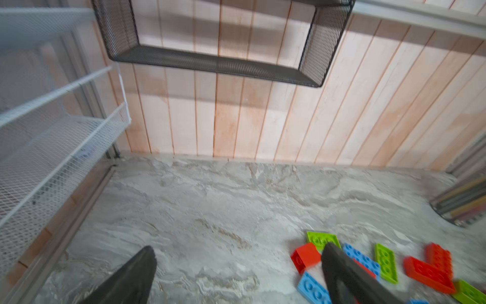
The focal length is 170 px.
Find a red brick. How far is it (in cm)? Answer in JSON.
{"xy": [305, 256], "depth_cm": 30.4}
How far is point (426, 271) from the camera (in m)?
0.321
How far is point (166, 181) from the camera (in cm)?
42.5
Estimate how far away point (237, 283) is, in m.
0.286
